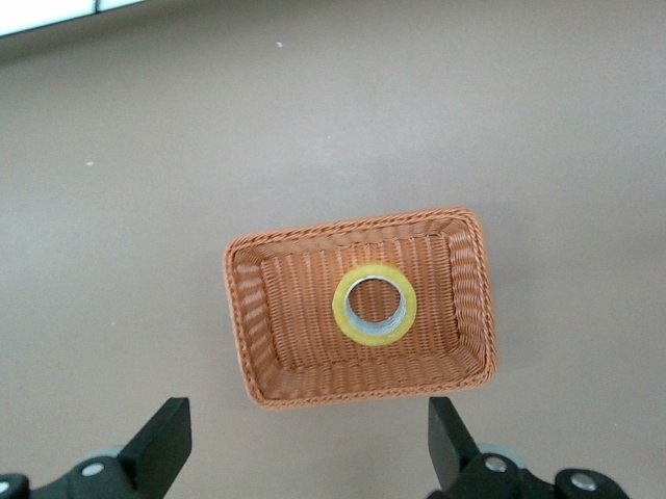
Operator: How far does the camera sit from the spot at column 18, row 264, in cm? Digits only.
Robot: 61.2
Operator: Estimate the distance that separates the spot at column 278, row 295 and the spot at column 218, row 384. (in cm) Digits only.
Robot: 16.6
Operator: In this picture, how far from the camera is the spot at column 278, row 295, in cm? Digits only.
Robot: 59.5
